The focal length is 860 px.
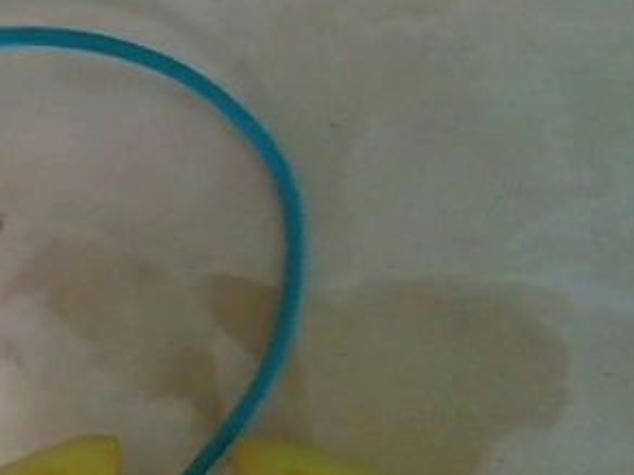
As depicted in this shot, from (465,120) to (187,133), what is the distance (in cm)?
2.9

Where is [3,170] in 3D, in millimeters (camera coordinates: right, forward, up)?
(-34, 88, 7)

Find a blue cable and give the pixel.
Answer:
(283, 191)

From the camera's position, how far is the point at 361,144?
0.09 meters

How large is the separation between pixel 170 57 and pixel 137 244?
0.02m

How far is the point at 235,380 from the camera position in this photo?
95mm

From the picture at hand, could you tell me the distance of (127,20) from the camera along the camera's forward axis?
3.42 inches

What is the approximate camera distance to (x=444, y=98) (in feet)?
0.30

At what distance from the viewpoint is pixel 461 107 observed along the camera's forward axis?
9.2 cm

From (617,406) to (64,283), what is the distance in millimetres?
61

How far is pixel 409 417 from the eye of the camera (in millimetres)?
98

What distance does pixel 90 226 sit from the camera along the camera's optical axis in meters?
0.09

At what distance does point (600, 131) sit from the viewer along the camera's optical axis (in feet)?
0.31

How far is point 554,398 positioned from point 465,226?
0.02m

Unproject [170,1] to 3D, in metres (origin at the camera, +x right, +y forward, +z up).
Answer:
(-0.015, 0.087, 0.025)
